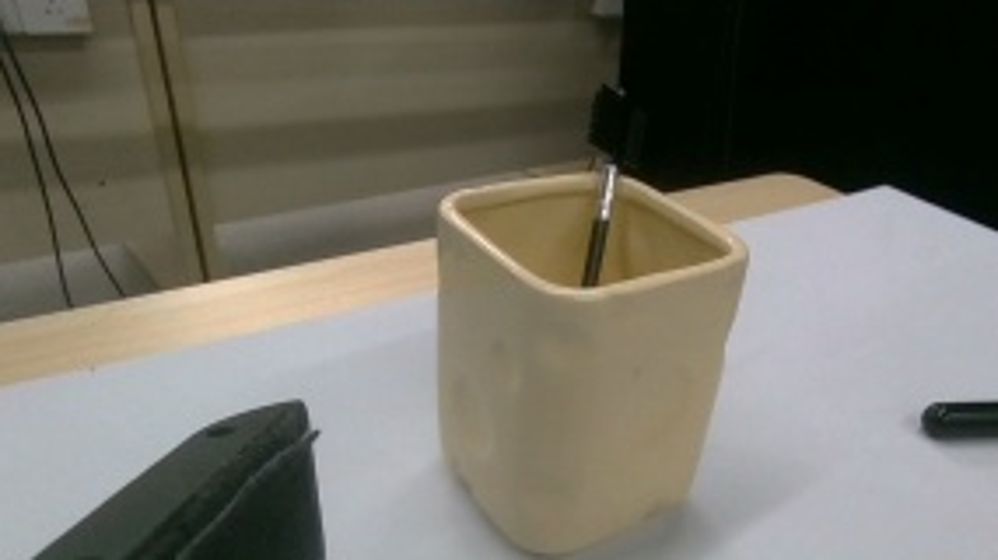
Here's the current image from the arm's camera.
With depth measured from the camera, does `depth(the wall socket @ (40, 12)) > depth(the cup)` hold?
Yes
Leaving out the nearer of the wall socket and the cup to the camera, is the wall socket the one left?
Yes
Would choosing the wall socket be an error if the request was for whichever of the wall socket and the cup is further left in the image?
No
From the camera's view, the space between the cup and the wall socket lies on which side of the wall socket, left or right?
Right
